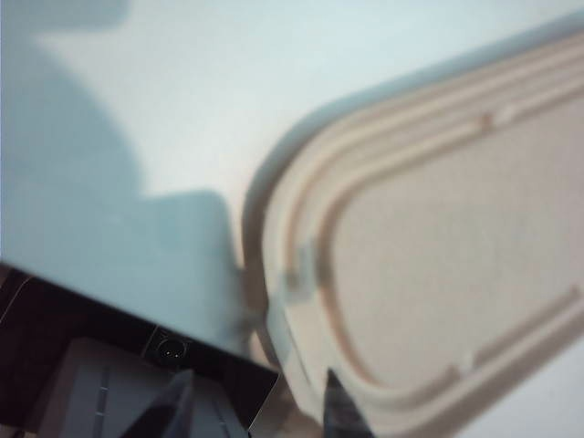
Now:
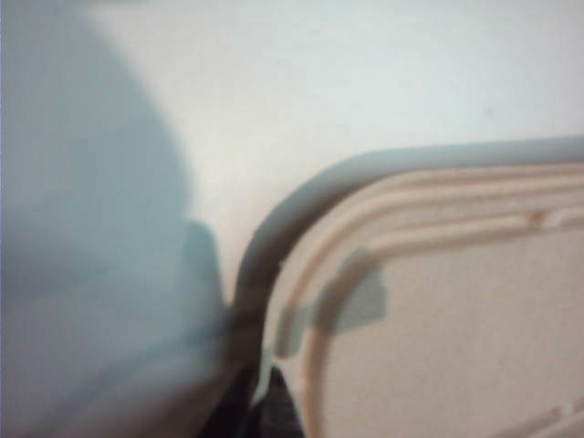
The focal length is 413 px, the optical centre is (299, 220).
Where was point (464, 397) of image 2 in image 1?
[524, 257]
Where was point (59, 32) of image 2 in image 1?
out of view
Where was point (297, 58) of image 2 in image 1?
out of view
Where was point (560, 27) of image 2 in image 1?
out of view
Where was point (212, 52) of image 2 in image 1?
out of view
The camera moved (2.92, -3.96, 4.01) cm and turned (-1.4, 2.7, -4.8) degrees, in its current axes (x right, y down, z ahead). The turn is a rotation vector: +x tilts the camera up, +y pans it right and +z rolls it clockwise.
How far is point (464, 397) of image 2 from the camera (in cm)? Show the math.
Same point in image 1: (524, 257)
Lens distortion: small
Corrected for the turn = (524, 257) rotated by (1.4, -2.7, 4.8) degrees = (496, 263)
Shift in y = 263 − 397 = -134 px
Pixels from centre = 263 − 220 = 43 px
Depth = (focal length × move down − pixels from centre × move ahead) / shift = (413 × (-3.96) − 43 × 4.01) / (-134) = (-1635.48 − 172.43) / (-134) = -1807.91 / (-134) = 13.5 cm
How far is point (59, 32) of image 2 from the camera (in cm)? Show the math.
Same point in image 1: out of view, so can't triangulate
Depth by eye ≈ 7.5 cm
